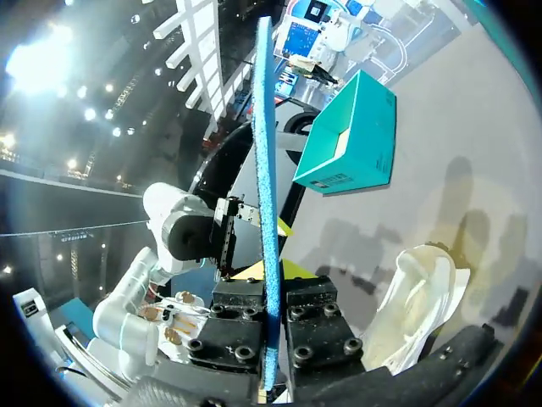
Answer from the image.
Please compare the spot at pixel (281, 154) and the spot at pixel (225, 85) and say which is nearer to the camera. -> spot at pixel (281, 154)
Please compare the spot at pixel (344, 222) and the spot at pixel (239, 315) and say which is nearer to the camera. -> spot at pixel (239, 315)
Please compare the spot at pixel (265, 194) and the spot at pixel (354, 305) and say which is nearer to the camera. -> spot at pixel (265, 194)
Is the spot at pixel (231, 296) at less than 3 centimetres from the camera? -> no
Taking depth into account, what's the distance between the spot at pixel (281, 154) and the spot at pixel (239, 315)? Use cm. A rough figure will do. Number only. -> 275
